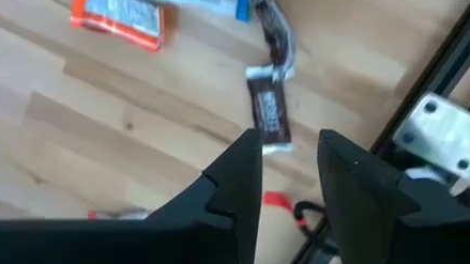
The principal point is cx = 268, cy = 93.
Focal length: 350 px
[request] Along the camera axes (x right, y down, z forward), how far is the twisted dark wrapper from the camera in each direction? Give signed values in m.
[reply] (0.008, -0.047, 0.270)
